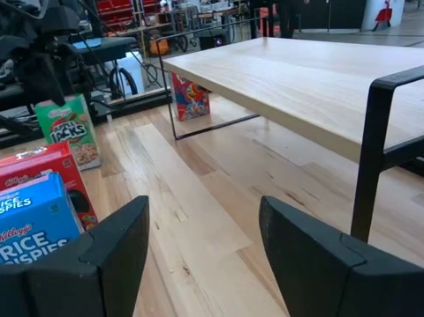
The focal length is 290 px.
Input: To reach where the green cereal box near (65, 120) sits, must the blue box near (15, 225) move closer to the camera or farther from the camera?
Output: Farther
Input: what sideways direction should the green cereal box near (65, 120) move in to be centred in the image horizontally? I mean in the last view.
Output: Right
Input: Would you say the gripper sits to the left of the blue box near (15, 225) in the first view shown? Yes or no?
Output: No
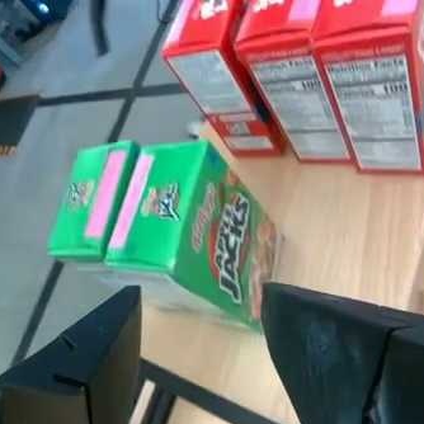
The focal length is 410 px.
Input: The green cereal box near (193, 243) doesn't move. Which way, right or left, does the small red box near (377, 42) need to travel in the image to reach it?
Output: Left
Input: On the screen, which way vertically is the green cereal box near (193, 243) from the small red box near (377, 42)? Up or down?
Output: Down
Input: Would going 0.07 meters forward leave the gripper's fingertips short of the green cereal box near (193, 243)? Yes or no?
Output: Yes
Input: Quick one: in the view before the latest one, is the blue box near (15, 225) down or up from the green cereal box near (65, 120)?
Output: Down
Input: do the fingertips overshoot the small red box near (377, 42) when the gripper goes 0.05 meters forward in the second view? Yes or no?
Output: No
